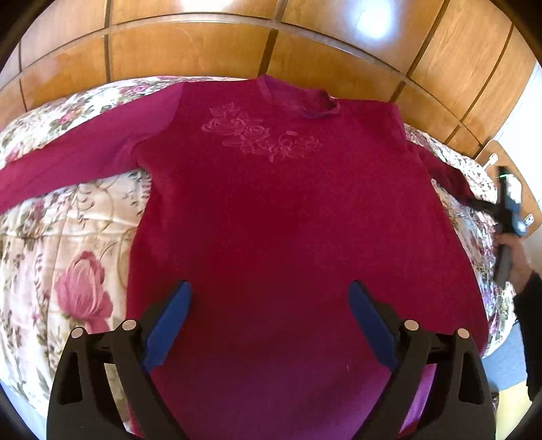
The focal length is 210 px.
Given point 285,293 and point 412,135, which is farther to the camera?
point 412,135

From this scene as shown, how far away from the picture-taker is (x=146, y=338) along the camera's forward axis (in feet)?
0.199

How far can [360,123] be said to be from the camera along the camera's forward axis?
28.7 centimetres

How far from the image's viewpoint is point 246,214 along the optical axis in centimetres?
16.0

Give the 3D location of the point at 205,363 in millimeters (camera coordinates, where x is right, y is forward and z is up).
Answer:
(-39, 100, -82)

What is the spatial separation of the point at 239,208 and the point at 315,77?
458 mm

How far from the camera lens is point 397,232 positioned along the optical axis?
0.629 ft

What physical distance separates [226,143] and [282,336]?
185mm

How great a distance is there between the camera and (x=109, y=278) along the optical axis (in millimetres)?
117

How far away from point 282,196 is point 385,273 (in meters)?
0.117

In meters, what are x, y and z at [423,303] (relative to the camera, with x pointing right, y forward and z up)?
(0.151, 0.156, -0.077)

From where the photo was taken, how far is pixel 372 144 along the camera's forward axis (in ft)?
0.859

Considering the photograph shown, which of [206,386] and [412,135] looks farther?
[412,135]

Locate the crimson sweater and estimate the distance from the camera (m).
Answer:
(288, 216), 0.169 m

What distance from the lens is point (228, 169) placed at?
0.181 metres

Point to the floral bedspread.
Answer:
(68,237)

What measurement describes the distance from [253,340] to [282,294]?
3.6cm

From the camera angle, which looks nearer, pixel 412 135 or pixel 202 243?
pixel 202 243

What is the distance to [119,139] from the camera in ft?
0.564
